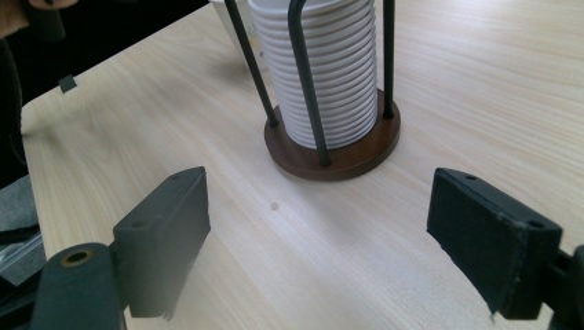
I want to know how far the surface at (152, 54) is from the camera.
42.3 centimeters
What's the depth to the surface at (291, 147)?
22.6 centimeters
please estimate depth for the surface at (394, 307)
15.3 centimeters
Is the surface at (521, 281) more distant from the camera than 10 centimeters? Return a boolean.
false
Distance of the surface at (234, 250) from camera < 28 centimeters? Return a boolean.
true
